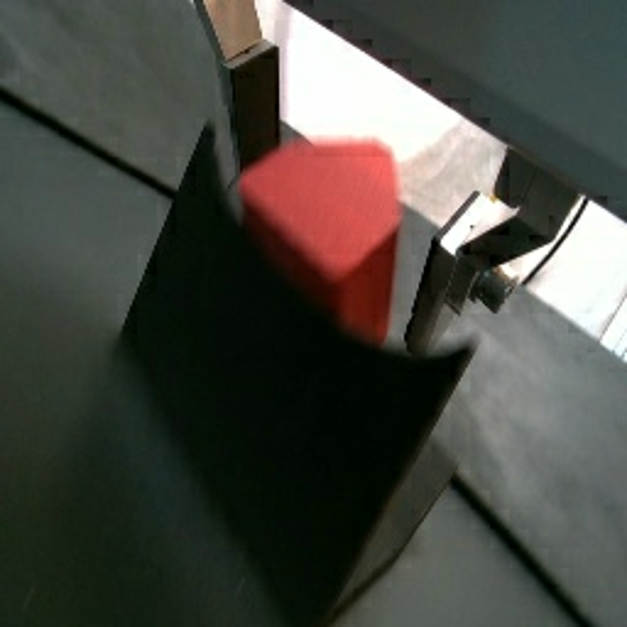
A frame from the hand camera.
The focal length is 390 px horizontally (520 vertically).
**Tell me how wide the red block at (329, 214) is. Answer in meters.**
Approximately 0.045 meters

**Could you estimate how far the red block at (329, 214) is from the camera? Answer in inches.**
Approximately 4.8 inches

